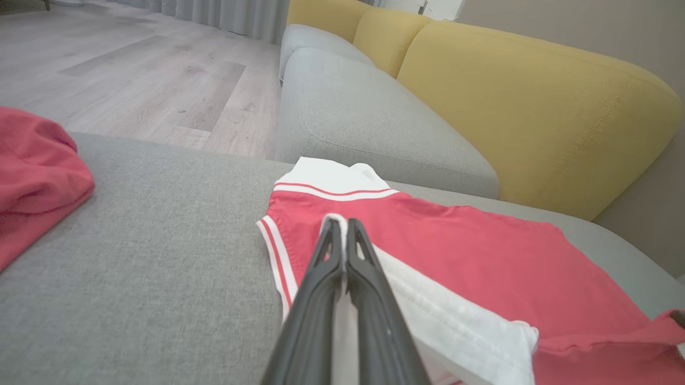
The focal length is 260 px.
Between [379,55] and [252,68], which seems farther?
[252,68]

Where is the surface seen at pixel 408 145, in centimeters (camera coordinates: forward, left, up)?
(60.6, -15.2, 13.7)

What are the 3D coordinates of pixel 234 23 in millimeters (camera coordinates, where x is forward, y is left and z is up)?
(2906, 1233, 2058)

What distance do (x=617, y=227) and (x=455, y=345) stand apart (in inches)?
37.14

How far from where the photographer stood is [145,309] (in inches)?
5.99

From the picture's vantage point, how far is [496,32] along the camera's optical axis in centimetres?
90.8

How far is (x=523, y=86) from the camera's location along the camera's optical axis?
717 mm

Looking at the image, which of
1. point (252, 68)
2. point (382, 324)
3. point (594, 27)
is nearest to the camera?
point (382, 324)

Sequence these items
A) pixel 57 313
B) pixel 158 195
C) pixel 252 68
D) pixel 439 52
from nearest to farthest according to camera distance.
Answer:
1. pixel 57 313
2. pixel 158 195
3. pixel 439 52
4. pixel 252 68

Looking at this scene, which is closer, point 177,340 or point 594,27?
point 177,340

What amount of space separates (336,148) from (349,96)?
267mm

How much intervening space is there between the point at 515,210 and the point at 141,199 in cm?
52.4

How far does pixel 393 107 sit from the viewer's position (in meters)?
0.757

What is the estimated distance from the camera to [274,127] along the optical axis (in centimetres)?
128.8

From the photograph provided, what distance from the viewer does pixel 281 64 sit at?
1.698 meters

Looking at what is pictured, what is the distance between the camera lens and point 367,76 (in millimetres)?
1055

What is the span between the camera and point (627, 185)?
2.209 feet

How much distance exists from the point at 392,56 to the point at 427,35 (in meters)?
0.351

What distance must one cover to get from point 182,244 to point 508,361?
21.7 cm

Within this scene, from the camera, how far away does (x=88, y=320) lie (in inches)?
5.46

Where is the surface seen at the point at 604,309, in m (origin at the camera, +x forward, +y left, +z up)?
(0.262, -0.278, -0.112)

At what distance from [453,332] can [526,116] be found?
0.792 metres
